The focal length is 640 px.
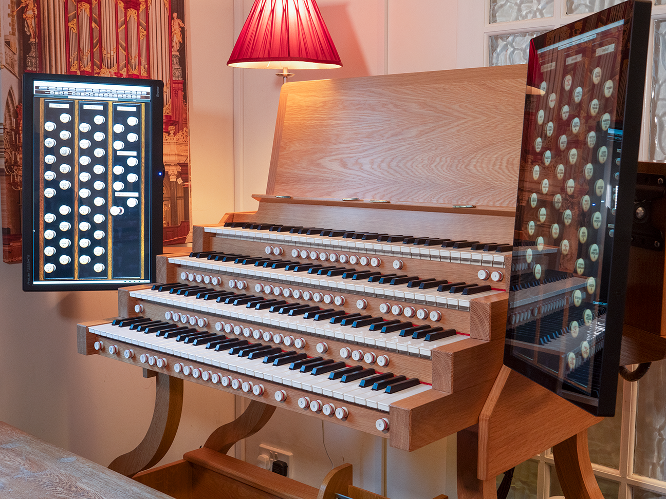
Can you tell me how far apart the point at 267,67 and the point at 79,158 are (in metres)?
0.84

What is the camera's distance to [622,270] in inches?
43.9

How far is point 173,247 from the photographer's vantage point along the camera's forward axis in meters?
3.04

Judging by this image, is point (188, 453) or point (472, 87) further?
point (188, 453)

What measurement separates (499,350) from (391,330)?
10.3 inches

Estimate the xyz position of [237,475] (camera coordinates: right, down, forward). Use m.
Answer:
(-0.36, 0.84, 2.40)

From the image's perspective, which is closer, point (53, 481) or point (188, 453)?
point (53, 481)

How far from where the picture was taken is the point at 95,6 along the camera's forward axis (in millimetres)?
2662

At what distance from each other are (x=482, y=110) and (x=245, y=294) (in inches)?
36.5

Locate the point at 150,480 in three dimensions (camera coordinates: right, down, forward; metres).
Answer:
(-0.68, 0.86, 2.40)

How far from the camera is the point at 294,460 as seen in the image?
3.19 m

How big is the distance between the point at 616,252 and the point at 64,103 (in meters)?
1.91

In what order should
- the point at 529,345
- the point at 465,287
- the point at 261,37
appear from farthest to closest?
the point at 261,37 → the point at 465,287 → the point at 529,345

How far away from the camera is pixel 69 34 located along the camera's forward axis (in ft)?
8.41

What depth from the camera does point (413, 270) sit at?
1.79 m

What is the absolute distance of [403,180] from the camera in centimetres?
210

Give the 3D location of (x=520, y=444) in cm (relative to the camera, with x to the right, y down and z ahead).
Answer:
(45, 47, 154)

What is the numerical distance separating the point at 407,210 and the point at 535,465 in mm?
1149

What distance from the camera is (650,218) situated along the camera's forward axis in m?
1.56

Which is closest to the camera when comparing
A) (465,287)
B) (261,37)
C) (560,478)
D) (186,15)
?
(465,287)

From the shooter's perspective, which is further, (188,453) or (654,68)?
(188,453)

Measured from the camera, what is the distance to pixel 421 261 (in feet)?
5.82

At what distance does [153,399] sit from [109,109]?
1422 mm
